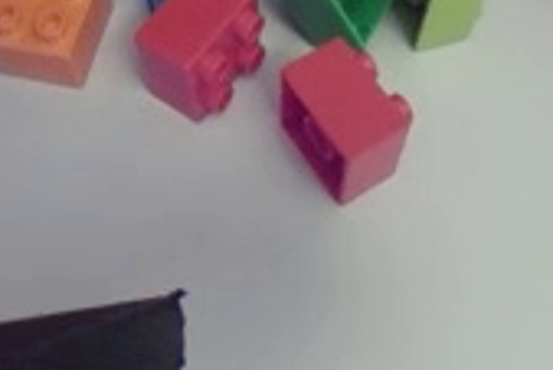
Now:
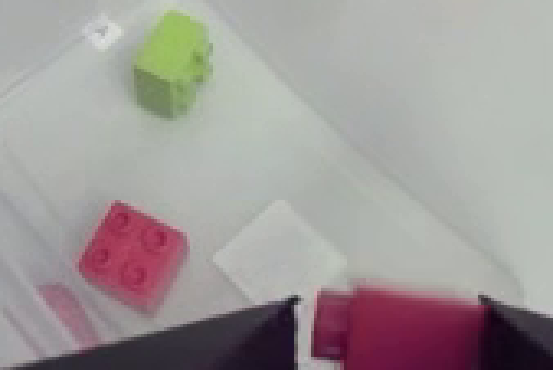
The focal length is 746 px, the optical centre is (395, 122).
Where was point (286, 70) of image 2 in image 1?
out of view
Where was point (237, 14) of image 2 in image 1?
out of view
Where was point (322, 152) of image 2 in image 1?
out of view
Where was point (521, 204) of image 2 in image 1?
out of view
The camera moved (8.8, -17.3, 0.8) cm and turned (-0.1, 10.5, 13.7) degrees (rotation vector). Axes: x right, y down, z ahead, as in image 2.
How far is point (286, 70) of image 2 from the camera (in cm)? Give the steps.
Same point in image 1: out of view, so can't triangulate
Estimated depth ≈ 32.8 cm
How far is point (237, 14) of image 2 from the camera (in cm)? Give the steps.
Same point in image 1: out of view, so can't triangulate
Estimated depth ≈ 33.3 cm
